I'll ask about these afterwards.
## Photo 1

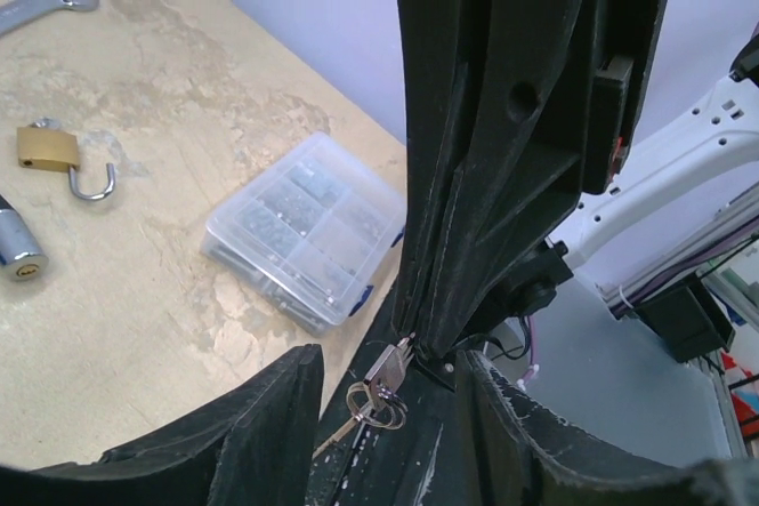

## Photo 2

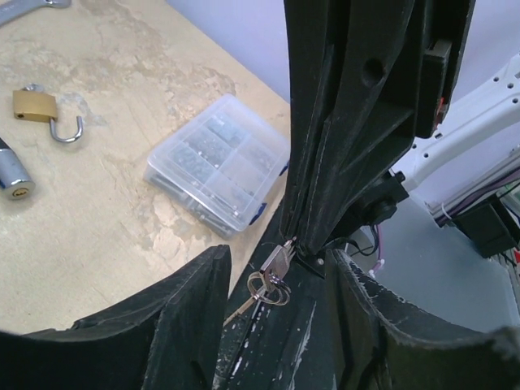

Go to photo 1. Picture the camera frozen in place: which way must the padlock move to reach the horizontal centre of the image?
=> right
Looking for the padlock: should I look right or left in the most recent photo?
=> left
